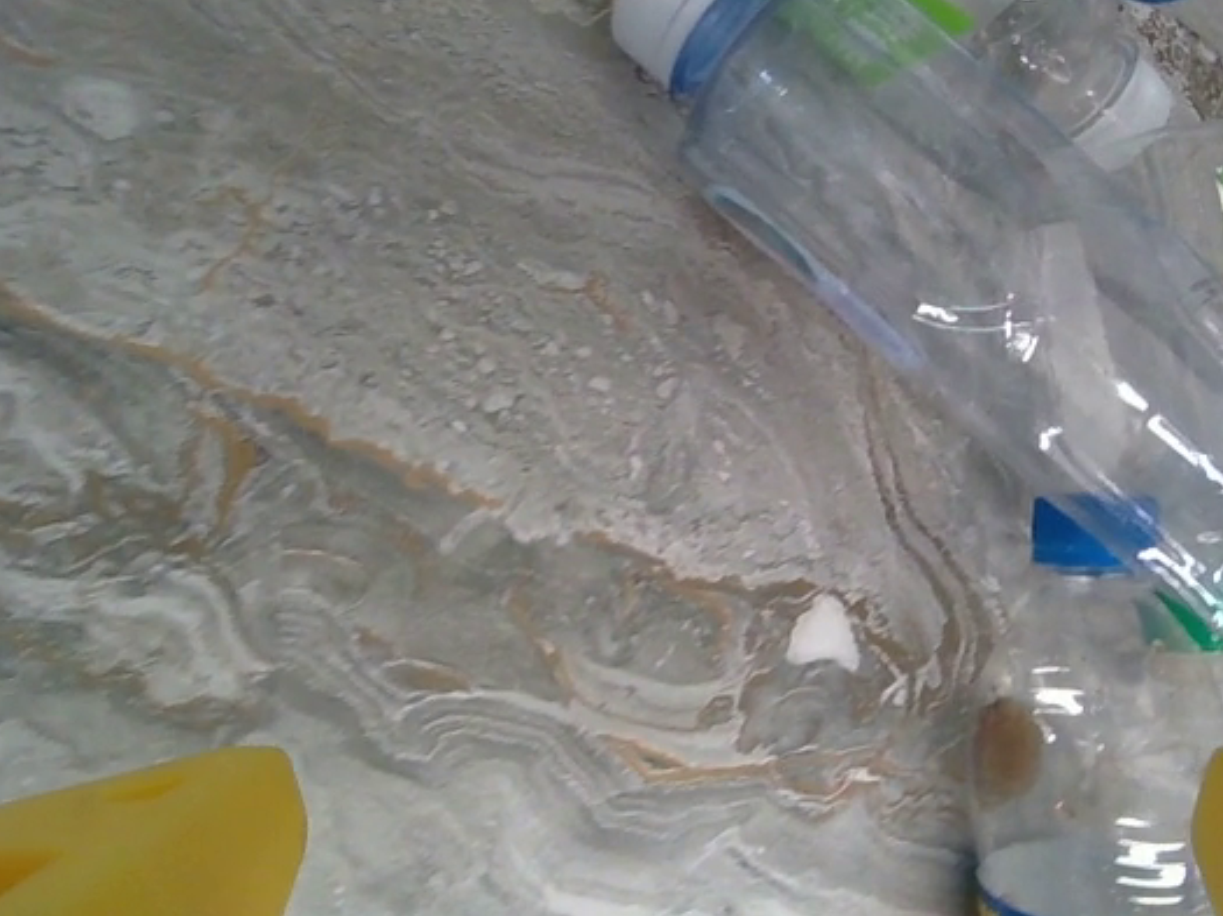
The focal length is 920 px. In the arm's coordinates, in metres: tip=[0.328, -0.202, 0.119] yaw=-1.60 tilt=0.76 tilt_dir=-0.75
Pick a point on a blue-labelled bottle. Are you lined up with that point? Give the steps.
Blue-labelled bottle: pixel (1096, 851)
Where the gripper would land if lowered straight down: (473, 677)
Offset right in the image ≈ 0.132 m
Offset up in the image ≈ -0.044 m
Image right, in the arm's axes = (cos(yaw), sin(yaw)) = (cos(-1.60), sin(-1.60)) = (-0.029, -1.000)
Image up, in the arm's axes = (-sin(yaw), cos(yaw)) = (1.000, -0.029)
Move = offset right × image right + offset up × image up = 0.132 × (-0.029, -1.000) + (-0.044) × (1.000, -0.029) = (-0.048, -0.131) m
New position = tip + move = (0.328, -0.202) + (-0.048, -0.131) = (0.280, -0.333) m
Distance to move = √((-0.048)² + (-0.131)²) = 0.140 m
Lined up (within 0.02 m)? 0.140 ≥ 0.02, so no
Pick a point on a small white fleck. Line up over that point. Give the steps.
Small white fleck: pixel (821, 637)
Where the gripper would land if lowered straight down: (473, 677)
Offset right in the image ≈ 0.084 m
Offset up in the image ≈ 0.004 m
Image right, in the arm's axes = (cos(yaw), sin(yaw)) = (cos(-1.60), sin(-1.60)) = (-0.029, -1.000)
Image up, in the arm's axes = (-sin(yaw), cos(yaw)) = (1.000, -0.029)
Move = offset right × image right + offset up × image up = 0.084 × (-0.029, -1.000) + 0.004 × (1.000, -0.029) = (0.002, -0.084) m
New position = tip + move = (0.328, -0.202) + (0.002, -0.084) = (0.330, -0.286) m
Distance to move = √(0.002² + (-0.084)²) = 0.084 m
Lined up before the move (within 0.02 m)? 0.084 ≥ 0.02, so no
